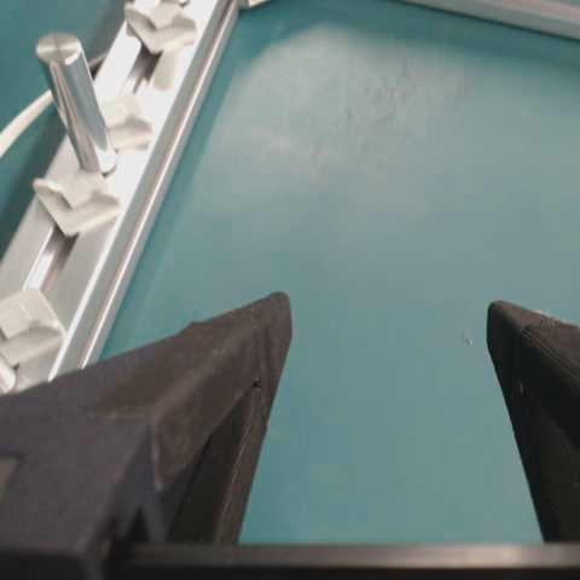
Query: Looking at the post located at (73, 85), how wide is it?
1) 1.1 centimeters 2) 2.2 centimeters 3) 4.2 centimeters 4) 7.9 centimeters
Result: 1
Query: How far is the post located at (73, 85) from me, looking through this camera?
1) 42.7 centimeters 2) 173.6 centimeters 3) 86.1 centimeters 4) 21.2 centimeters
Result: 4
